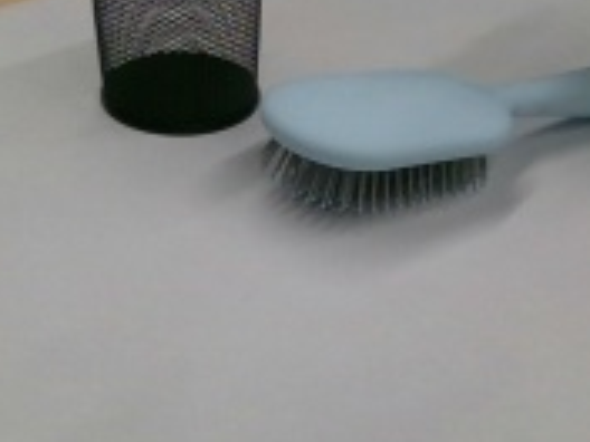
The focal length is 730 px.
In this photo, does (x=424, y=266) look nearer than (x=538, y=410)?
No

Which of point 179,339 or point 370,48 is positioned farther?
point 370,48

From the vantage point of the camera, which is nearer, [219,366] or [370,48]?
[219,366]

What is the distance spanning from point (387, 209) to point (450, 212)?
28 millimetres

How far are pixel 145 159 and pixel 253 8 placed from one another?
8.7 centimetres

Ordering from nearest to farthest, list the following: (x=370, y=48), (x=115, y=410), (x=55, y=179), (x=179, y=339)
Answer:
1. (x=115, y=410)
2. (x=179, y=339)
3. (x=55, y=179)
4. (x=370, y=48)

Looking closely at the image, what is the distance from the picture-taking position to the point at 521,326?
0.870 ft

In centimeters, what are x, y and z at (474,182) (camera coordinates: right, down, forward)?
(8.3, -1.8, 33.8)

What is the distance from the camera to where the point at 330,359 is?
24.5 centimetres

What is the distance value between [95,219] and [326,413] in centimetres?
13.0

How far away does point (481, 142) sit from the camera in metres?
0.307

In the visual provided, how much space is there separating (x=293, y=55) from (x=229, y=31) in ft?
0.359

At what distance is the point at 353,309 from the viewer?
26.6cm

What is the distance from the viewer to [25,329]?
24.6cm

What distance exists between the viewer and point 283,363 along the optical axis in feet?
0.797

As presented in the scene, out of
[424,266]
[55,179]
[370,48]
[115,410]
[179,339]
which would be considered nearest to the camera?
[115,410]

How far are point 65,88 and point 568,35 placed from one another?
0.334m

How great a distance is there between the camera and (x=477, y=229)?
1.020 ft

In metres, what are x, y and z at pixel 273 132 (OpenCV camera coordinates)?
(-0.009, -0.036, 0.290)

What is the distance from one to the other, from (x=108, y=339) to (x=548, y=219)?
192 mm

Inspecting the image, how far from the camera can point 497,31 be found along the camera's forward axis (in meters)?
0.490

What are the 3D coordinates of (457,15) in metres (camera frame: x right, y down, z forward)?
(0.115, -0.146, 0.512)

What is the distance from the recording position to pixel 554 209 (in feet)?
1.069
